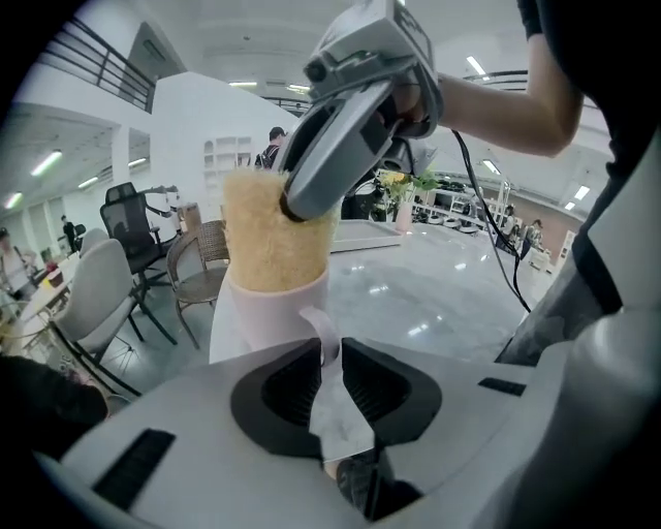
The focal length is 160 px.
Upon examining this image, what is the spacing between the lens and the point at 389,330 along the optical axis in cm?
17.8

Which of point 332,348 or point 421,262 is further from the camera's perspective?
point 421,262

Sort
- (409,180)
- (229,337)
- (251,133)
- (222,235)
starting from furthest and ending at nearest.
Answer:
(251,133)
(222,235)
(409,180)
(229,337)

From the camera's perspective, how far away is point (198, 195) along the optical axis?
236.3 centimetres

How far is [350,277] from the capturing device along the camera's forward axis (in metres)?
0.285

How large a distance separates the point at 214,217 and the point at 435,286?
11.962 ft

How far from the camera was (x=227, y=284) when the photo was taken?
237 mm

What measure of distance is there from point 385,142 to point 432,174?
60.3cm

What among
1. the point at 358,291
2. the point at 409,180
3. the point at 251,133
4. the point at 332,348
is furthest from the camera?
the point at 251,133

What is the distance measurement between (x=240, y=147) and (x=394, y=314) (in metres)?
3.593

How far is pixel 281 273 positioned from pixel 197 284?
3.189 ft

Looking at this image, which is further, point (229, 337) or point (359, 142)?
point (229, 337)

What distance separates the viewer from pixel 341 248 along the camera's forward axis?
1.244 ft

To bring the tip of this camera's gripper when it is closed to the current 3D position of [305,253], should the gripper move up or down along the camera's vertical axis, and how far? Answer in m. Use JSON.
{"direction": "up", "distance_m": 0.060}

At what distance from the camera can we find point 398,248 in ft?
1.448

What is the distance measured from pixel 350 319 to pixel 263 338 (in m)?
0.116

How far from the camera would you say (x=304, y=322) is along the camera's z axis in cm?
10.4

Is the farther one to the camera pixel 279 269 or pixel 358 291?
pixel 358 291

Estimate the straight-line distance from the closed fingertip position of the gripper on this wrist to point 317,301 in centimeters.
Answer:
3.1

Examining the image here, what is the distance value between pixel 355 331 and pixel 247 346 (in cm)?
12.4

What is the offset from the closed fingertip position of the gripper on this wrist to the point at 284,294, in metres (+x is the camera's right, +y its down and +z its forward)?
(-0.041, -0.030, -0.003)

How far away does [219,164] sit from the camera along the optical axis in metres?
2.295

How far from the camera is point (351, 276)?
0.947ft

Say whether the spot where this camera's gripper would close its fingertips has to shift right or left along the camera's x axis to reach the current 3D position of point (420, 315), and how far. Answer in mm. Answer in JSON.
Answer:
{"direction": "right", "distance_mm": 120}

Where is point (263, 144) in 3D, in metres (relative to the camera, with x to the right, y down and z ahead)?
(-1.319, -2.317, 2.471)

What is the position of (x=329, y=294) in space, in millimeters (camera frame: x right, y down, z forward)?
(-2, 50, 236)

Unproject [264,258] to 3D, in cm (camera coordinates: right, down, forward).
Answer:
(-4.8, -0.3, 10.6)
